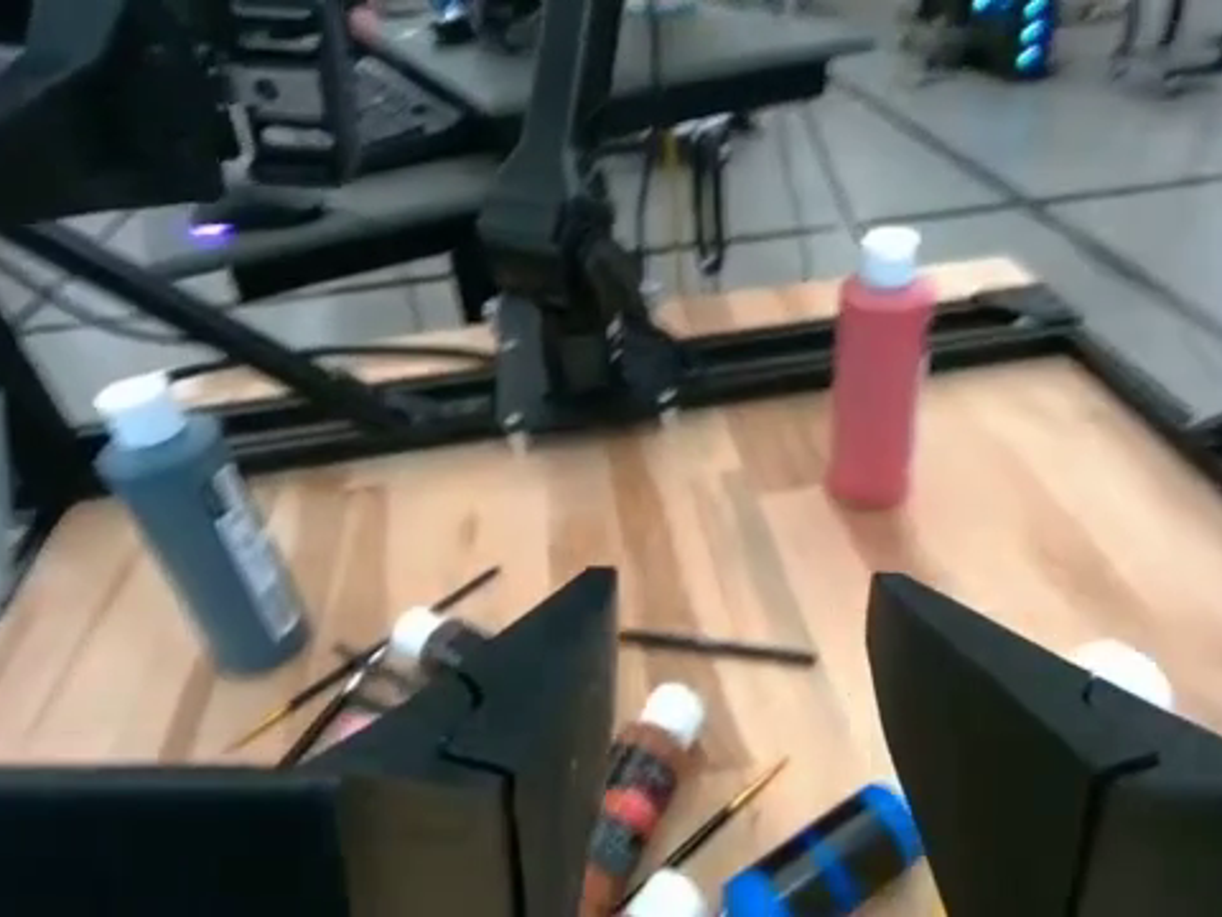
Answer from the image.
Prompt: From the camera's angle, does the orange-brown bottle near (653, 747) head right if it's pushed away from the blue bottle near (166, 467)?
[a] no
[b] yes
Response: b

Prompt: What sign is the white cap near (138, 406)'s horizontal offset from centre if rightward counts as positive, negative or positive?
[a] negative
[b] positive
Response: a

Prompt: If a bug swapped left and right in a detector, which object would it wrongly call the right one, the white cap near (138, 406) or the orange-brown bottle near (653, 747)?
[a] the white cap
[b] the orange-brown bottle
Response: a

Prompt: If the goal is to get the blue bottle near (166, 467) farther from the photo's vertical midline, should I tap its right or left side?
[a] right
[b] left
Response: a

